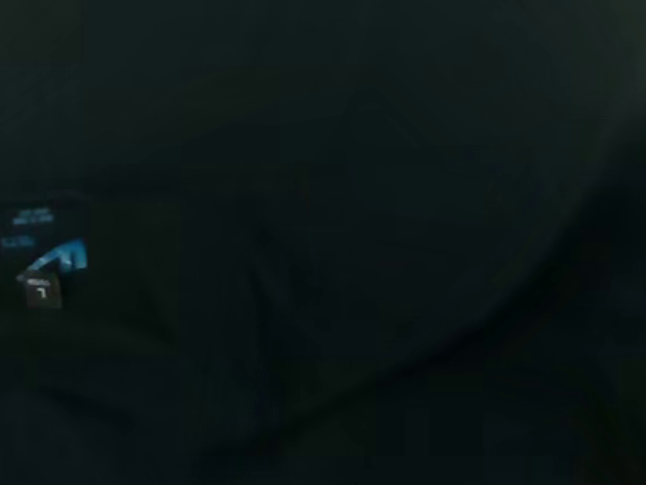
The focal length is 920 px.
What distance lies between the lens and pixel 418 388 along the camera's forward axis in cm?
26.3

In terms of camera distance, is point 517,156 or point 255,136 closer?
point 517,156

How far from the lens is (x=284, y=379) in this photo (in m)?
0.29

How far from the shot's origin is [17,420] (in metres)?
0.34

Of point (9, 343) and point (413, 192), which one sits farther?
point (9, 343)

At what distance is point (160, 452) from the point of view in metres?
0.30

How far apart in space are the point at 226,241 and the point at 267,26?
0.289 ft

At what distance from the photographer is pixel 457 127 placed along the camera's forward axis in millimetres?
291

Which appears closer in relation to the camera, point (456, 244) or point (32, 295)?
point (456, 244)

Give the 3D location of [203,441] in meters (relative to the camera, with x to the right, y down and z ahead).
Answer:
(-0.037, 0.062, 0.293)

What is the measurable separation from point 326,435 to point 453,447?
40 mm

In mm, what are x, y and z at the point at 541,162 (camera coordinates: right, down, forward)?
(65, -24, 271)

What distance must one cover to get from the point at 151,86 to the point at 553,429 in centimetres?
21.4

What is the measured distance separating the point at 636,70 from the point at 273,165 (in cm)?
12.5

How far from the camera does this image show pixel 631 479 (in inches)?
8.87

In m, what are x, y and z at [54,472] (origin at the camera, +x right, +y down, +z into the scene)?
(-0.090, 0.077, 0.319)

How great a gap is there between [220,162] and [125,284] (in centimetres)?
5.5

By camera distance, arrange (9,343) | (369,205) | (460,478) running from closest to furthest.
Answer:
(460,478) < (369,205) < (9,343)

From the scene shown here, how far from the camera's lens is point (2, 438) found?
33.6 centimetres

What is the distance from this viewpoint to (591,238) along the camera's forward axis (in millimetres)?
254

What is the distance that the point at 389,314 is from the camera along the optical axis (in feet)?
0.91

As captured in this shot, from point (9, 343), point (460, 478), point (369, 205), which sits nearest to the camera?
point (460, 478)

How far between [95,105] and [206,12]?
0.195 ft
